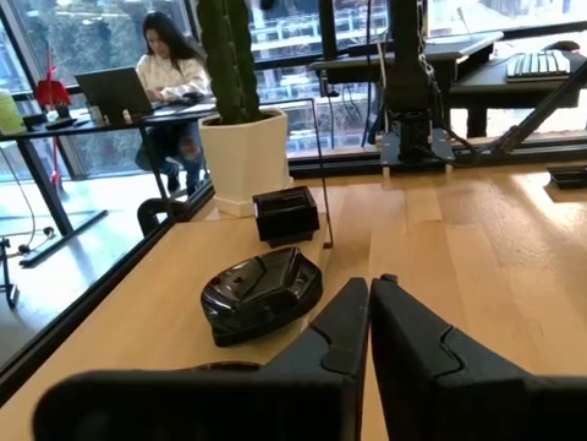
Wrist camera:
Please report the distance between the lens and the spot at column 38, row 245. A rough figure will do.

~270 centimeters

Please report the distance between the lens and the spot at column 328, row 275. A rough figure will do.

~44 centimeters

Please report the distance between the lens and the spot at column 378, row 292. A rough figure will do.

~9 centimeters

